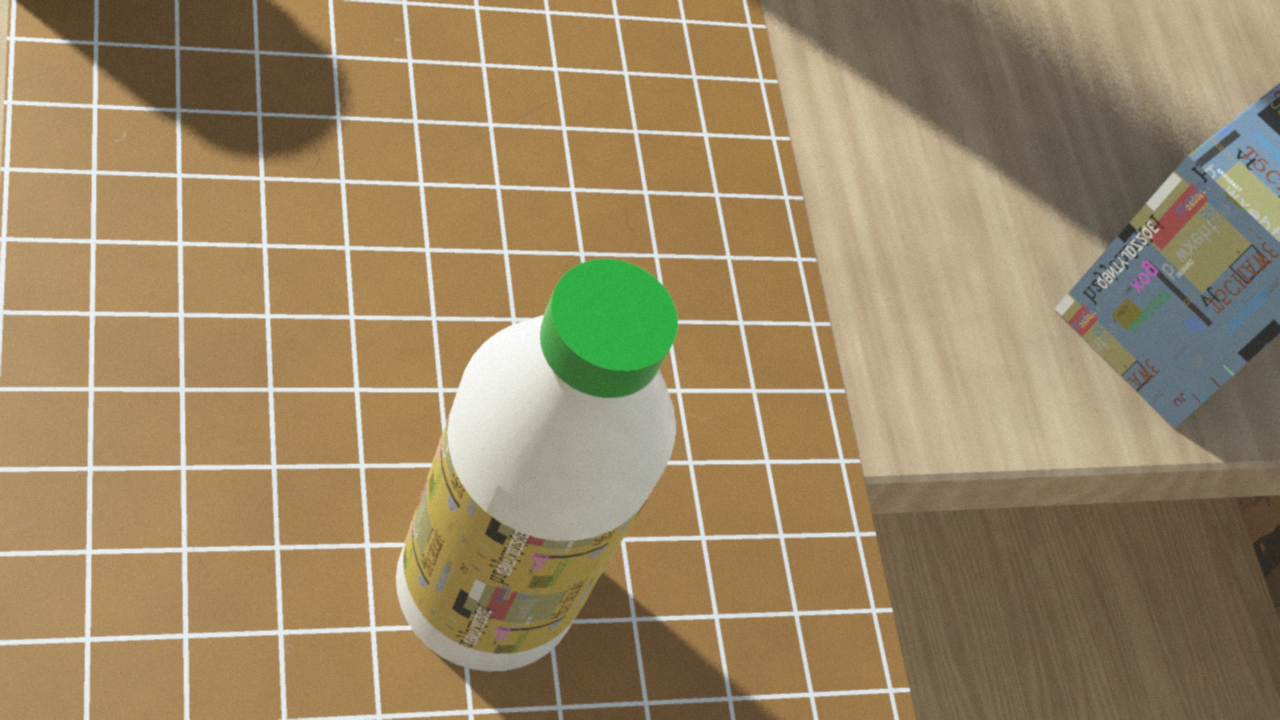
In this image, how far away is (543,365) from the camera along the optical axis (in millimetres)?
413

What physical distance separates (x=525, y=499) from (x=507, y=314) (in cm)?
16.7

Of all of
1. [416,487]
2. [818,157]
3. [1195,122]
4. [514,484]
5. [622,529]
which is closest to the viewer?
[514,484]

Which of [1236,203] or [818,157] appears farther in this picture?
[818,157]

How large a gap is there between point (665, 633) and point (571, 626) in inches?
1.17

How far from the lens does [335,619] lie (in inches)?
20.38

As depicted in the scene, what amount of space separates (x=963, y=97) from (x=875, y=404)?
15.2 centimetres

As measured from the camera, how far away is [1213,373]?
0.608m

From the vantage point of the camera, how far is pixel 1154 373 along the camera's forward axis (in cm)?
62.8

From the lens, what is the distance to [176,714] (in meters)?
0.492

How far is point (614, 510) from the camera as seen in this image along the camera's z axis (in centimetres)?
43.4

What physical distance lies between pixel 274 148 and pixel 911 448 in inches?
9.43

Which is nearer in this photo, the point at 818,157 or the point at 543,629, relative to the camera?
the point at 543,629

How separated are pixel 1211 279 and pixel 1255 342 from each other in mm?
26

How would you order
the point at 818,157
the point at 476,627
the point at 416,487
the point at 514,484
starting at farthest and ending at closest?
the point at 818,157, the point at 416,487, the point at 476,627, the point at 514,484

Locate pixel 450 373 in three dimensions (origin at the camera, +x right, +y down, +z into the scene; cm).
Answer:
(-6.1, 0.4, 56.9)

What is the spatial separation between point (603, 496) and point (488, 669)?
0.375 ft

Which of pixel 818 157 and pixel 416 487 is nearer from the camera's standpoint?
pixel 416 487

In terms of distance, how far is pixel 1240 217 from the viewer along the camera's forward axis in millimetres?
566

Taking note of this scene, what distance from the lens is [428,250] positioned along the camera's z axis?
59.0cm

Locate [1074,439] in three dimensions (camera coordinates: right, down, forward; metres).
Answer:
(0.154, 0.028, 0.622)

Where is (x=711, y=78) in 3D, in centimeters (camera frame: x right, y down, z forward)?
(2.7, -10.6, 66.1)

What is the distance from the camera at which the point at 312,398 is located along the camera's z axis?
1.810 ft
